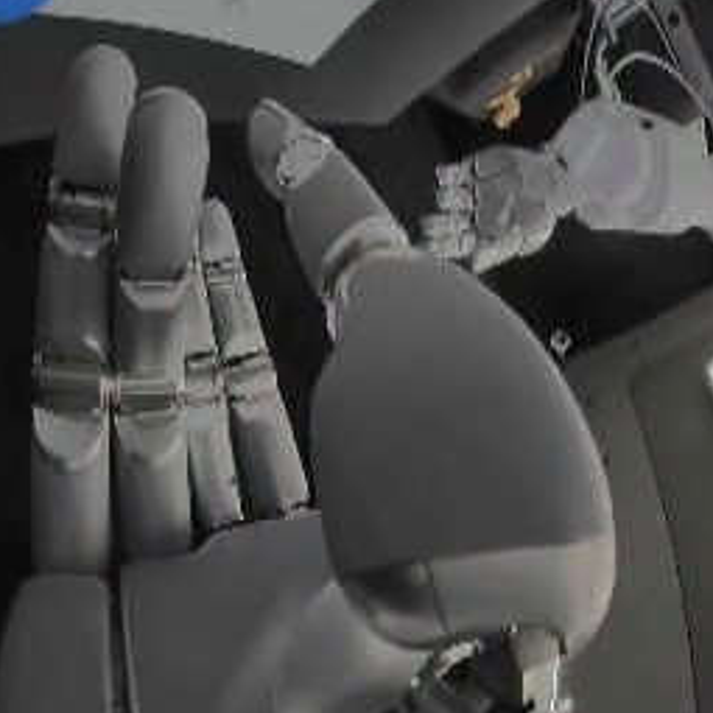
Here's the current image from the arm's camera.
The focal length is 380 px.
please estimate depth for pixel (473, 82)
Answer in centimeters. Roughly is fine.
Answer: approx. 133 cm
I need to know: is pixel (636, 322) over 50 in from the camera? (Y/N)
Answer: Y
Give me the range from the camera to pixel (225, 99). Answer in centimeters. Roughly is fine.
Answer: approx. 33 cm
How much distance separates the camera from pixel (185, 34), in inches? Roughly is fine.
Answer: approx. 8 in
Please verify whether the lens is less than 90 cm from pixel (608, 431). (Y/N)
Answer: N
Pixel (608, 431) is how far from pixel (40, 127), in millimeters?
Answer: approx. 2653 mm
